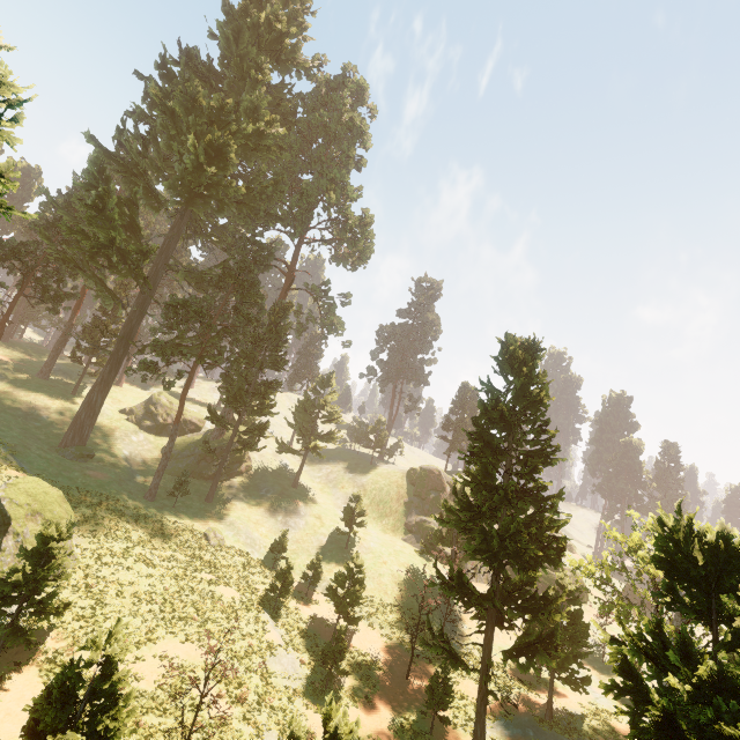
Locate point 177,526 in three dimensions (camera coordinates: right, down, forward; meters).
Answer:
(-17.06, 13.88, 32.78)

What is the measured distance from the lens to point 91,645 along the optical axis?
33.2 ft

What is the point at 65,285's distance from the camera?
3997cm

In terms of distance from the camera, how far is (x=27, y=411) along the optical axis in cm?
3919

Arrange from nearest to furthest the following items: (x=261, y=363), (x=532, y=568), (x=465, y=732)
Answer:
1. (x=532, y=568)
2. (x=465, y=732)
3. (x=261, y=363)

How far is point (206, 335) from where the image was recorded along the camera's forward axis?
39.7m

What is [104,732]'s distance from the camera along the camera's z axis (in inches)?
384

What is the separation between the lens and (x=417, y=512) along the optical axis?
51469 mm

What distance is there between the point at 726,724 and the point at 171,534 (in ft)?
113

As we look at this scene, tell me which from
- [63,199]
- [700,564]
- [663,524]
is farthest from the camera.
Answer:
[63,199]

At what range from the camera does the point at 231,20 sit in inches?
1735

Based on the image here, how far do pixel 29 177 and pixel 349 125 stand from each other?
214 ft

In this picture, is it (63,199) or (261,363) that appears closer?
(261,363)

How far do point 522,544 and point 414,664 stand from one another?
626 inches

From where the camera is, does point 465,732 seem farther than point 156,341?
No

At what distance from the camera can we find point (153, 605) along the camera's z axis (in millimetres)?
23016

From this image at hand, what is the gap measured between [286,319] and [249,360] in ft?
22.2

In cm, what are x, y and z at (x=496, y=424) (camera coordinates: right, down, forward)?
(764, 331, 2233)

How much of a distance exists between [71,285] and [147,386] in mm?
36419

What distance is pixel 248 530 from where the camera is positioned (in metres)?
38.1

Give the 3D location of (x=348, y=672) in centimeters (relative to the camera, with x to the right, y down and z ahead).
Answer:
(-131, 1857, 2272)

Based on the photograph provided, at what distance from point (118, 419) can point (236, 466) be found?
16.3 m

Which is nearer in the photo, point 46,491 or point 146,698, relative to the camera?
point 146,698
